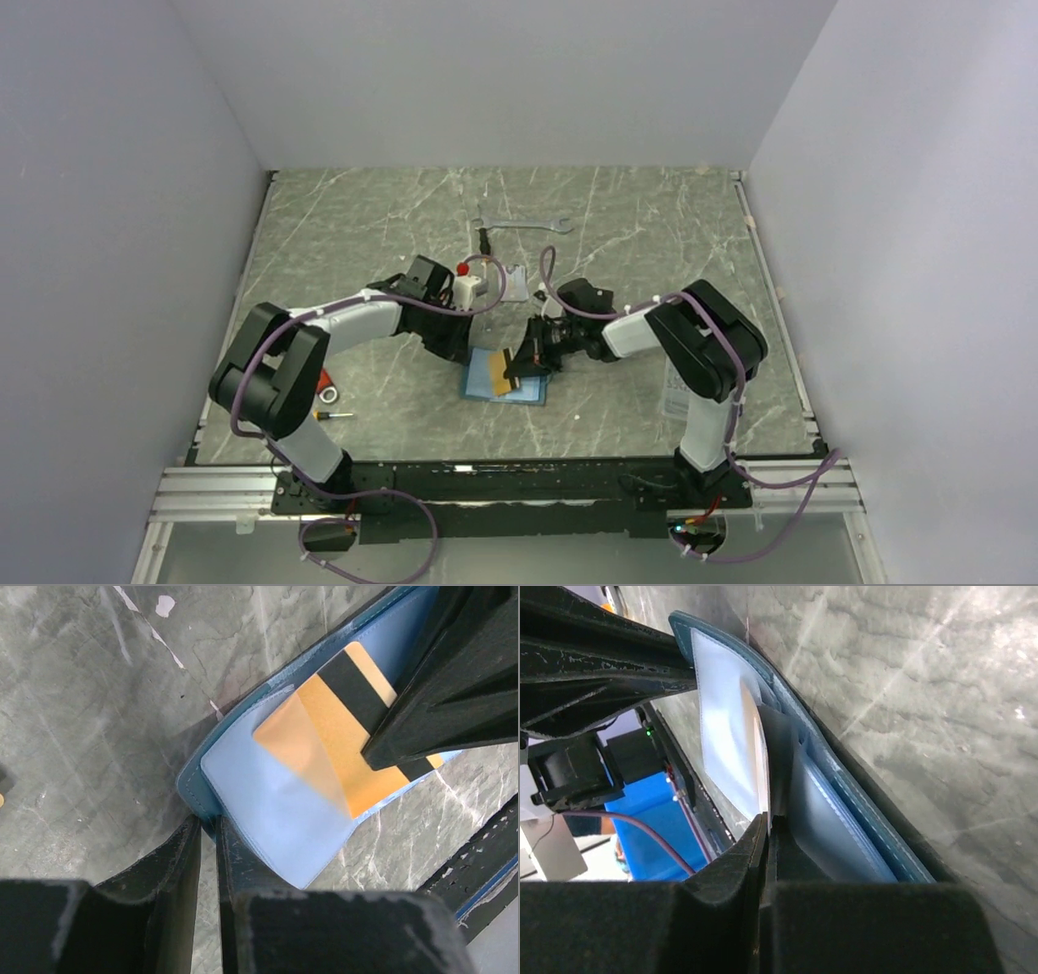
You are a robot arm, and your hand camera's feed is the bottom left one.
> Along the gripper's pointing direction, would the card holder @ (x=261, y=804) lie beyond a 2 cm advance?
No
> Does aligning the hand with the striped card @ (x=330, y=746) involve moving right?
Yes
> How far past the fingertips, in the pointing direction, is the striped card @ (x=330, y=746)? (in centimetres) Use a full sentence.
The forward offset of the striped card @ (x=330, y=746) from the gripper's fingertips along the approach axis is 3 cm.
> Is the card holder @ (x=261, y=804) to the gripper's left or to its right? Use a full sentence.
In this image, the card holder @ (x=261, y=804) sits on the gripper's right.
